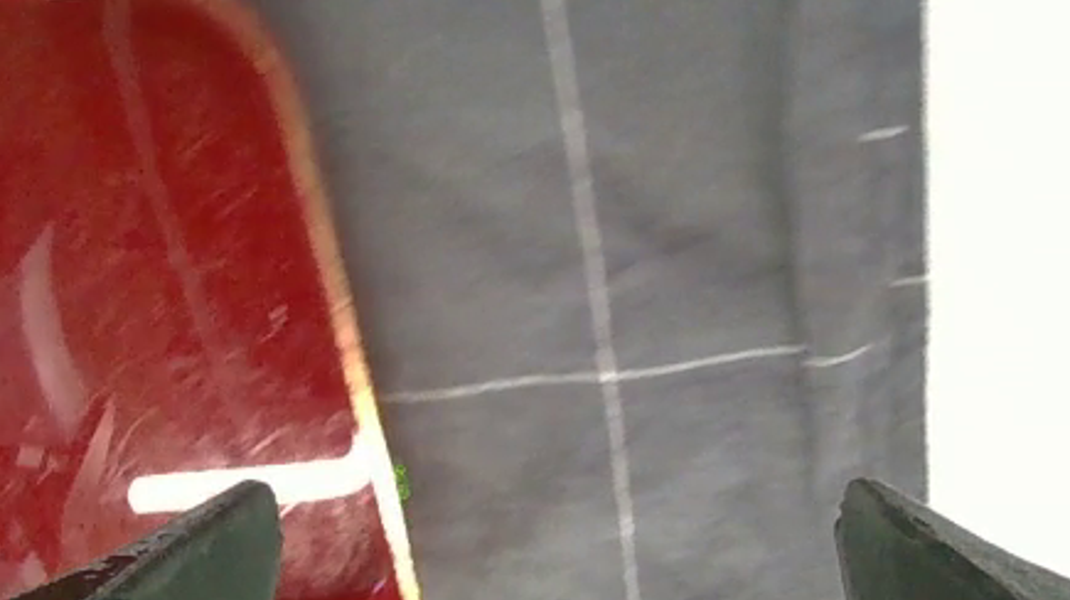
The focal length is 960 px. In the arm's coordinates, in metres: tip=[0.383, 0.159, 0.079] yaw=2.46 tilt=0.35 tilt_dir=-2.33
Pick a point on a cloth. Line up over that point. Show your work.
Cloth: at (601, 35)
Spot straight below the gripper: (548, 306)
Error right in the image ≈ 0.010 m
Error up in the image ≈ 0.056 m
Image right, in the arm's axes = (cos(yaw), sin(yaw)) = (cos(2.46), sin(2.46)) = (-0.777, 0.630)
Image up, in the arm's axes = (-sin(yaw), cos(yaw)) = (-0.630, -0.777)
Move = error right × image right + error up × image up = 0.010 × (-0.777, 0.630) + 0.056 × (-0.630, -0.777) = (-0.043, -0.037) m
Goal = tip + move = (0.383, 0.159) + (-0.043, -0.037) = (0.340, 0.122) m
Distance to move = √((-0.043)² + (-0.037)²) = 0.057 m
Lined up before moving (within 0.02 m)? 0.057 ≥ 0.02, so no
